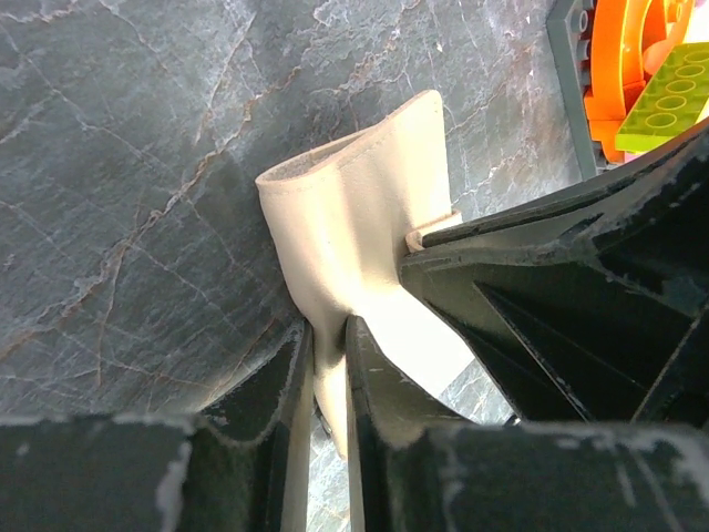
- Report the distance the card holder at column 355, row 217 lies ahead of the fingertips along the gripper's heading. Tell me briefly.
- Approximately 1.5 cm.
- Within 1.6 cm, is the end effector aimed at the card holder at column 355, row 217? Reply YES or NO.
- NO.
